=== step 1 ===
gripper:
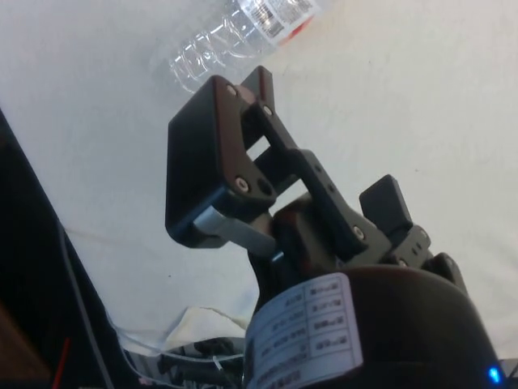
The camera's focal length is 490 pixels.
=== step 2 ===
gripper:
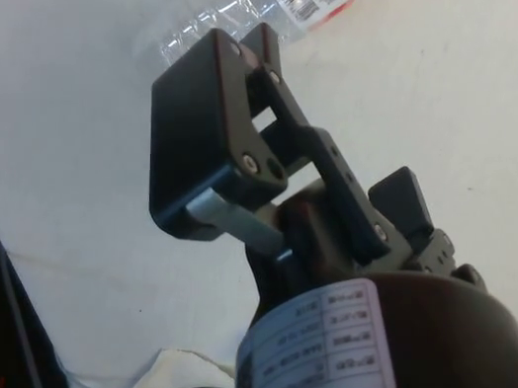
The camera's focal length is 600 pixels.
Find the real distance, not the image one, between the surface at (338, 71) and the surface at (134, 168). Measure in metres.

0.20

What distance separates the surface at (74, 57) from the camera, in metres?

0.45

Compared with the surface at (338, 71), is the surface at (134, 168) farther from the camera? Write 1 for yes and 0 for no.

1

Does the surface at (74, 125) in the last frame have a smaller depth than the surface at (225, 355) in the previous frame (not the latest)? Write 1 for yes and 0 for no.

1

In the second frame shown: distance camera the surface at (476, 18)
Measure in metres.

0.43

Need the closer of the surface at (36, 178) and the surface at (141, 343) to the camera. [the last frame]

surface at (36, 178)

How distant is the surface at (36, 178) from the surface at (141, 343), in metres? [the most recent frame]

0.30

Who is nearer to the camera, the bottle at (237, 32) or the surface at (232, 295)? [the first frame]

bottle at (237, 32)

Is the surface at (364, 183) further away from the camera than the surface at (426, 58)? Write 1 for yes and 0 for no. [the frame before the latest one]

1

